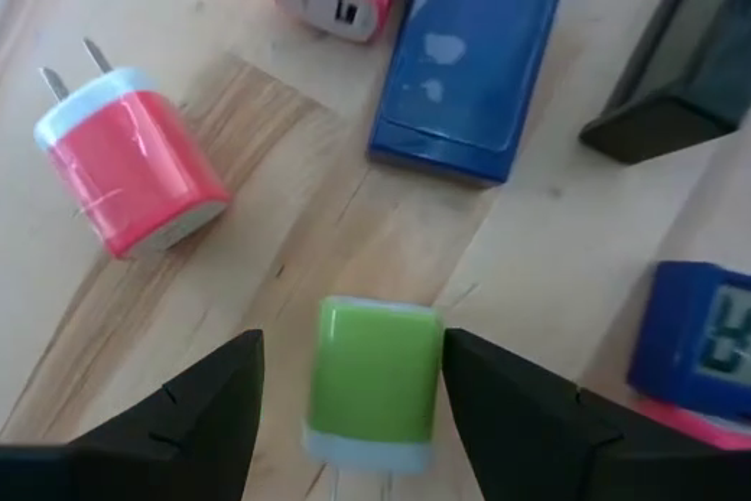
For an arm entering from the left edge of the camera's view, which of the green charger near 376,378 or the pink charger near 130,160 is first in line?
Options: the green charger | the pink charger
the pink charger
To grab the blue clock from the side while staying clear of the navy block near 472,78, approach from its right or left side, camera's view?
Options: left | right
right
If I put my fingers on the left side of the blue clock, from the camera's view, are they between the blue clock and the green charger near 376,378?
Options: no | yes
yes
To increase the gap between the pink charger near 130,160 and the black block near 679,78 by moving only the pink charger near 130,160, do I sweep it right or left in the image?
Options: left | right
left
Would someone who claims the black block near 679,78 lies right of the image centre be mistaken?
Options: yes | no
no
